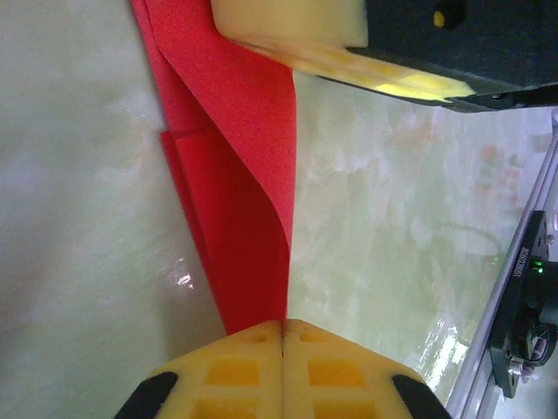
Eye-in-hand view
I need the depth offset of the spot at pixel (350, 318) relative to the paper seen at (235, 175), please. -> 4.3 centimetres
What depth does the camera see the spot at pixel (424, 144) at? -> 17.2 centimetres
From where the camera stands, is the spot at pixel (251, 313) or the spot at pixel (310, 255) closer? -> the spot at pixel (251, 313)
